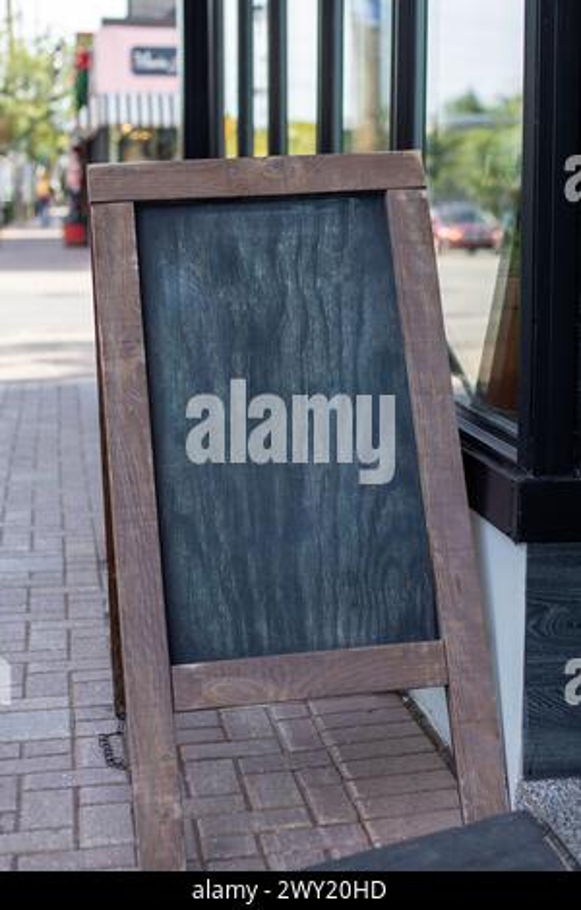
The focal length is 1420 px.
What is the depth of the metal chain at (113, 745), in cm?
398.0
